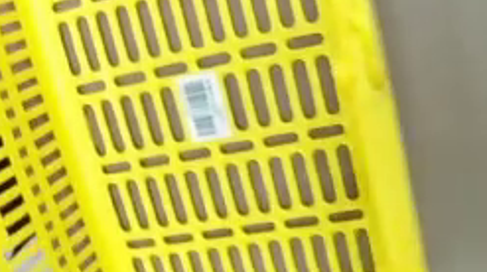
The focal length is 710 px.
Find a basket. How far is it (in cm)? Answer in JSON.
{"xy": [69, 56], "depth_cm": 43.2}
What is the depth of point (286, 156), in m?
0.42
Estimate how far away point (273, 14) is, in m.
0.39
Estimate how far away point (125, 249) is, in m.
0.47
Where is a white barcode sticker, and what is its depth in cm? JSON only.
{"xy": [202, 89], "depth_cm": 41.5}
